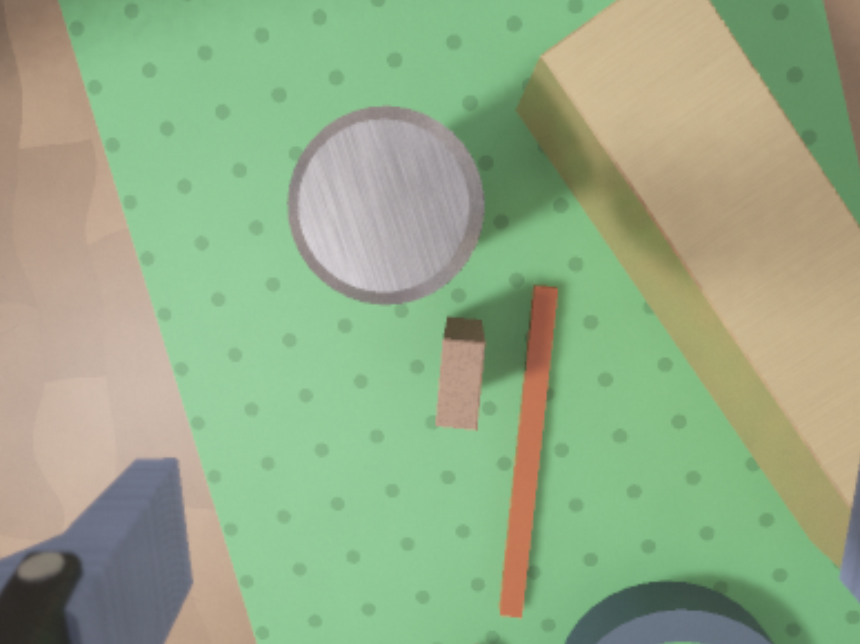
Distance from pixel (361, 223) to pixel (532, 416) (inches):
6.4
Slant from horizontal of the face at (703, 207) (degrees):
0
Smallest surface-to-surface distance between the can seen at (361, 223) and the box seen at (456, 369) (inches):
0.9
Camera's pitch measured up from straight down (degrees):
9
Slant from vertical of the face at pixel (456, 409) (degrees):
90
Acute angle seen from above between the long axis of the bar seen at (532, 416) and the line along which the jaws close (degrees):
84
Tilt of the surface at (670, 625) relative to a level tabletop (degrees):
0
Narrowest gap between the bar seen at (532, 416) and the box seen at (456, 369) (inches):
0.8
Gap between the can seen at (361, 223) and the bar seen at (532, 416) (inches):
1.4
